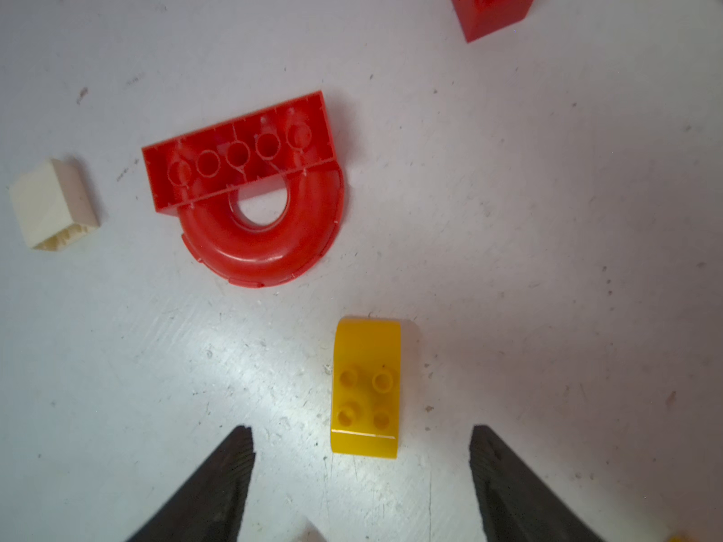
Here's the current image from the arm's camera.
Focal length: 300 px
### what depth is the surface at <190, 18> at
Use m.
The depth is 0.185 m.

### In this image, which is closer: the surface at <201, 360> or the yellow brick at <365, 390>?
The yellow brick at <365, 390> is closer.

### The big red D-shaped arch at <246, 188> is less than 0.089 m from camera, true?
No

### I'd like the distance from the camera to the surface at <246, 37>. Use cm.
Its depth is about 18.1 cm.

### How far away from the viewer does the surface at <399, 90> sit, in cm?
17.0 cm, roughly.

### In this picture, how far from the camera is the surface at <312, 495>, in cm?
Maybe 16.3 cm.

